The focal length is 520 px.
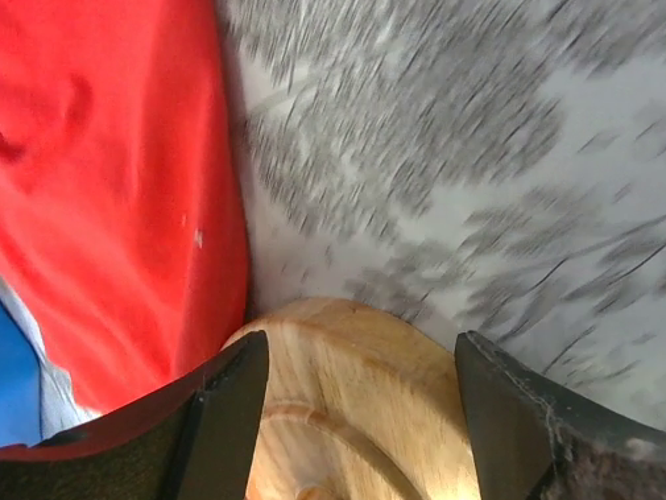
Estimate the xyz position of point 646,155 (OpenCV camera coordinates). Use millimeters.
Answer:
(60, -18, 95)

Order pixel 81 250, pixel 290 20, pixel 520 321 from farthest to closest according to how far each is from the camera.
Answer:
pixel 81 250, pixel 290 20, pixel 520 321

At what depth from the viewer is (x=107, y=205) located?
19.3 cm

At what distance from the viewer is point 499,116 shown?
11.3cm

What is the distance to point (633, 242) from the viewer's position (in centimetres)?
10.2

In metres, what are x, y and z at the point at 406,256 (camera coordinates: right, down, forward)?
(0.021, 0.002, 0.147)

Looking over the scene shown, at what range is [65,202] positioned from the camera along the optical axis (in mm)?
204

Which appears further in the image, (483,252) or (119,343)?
(119,343)

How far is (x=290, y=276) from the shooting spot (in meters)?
0.189

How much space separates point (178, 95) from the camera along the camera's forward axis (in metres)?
0.172

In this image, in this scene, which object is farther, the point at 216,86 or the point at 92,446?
the point at 216,86

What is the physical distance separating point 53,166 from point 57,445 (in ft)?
0.517

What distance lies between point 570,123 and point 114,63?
14.8 cm

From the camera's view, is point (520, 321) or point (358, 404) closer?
point (520, 321)

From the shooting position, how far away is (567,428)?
7.3 cm

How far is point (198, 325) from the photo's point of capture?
0.661 ft

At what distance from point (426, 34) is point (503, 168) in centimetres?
3.6

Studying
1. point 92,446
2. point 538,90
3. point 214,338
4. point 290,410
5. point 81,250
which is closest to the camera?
point 92,446

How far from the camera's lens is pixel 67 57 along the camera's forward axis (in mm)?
191

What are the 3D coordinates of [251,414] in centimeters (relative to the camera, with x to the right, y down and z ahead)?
(-2.0, 4.1, 12.7)

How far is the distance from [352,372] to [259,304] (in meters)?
0.071

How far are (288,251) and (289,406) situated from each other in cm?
5.4

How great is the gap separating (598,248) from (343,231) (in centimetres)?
7.7
